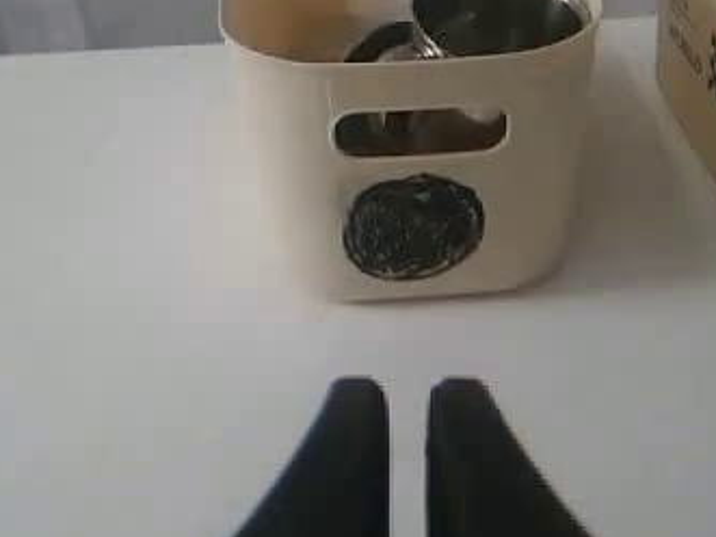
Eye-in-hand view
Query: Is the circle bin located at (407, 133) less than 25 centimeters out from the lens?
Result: no
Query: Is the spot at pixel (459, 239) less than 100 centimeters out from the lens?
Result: yes
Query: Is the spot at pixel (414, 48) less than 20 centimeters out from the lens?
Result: no
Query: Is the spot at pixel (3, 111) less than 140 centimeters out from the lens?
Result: yes
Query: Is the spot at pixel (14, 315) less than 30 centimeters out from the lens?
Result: no
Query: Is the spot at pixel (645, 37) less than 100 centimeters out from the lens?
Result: yes
